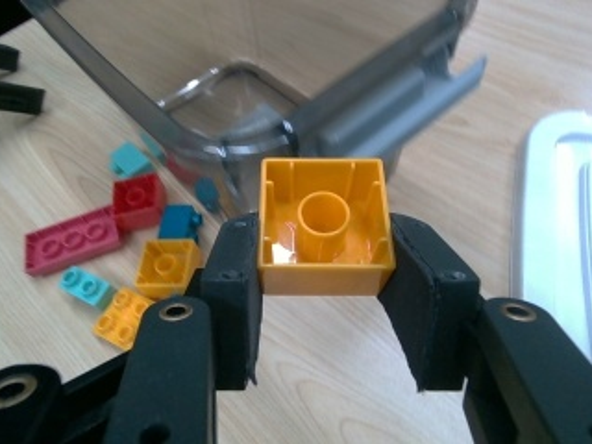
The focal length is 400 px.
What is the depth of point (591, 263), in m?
0.23
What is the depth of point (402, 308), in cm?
8.6
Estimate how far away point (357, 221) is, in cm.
11.6
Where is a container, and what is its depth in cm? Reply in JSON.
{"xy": [250, 80], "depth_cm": 35.6}
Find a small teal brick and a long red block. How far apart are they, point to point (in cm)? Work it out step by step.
Small teal brick: at (82, 283), depth ≈ 24.0 cm
Long red block: at (69, 243), depth ≈ 27.5 cm
Difference in the image plane ≈ 3.5 cm
Depth difference = 27.5 − 24.0 = 3.5 cm
Straight-line distance = √(difference in the image plane² + depth difference²) = √(3.5² + 3.5²) = 4.9 cm
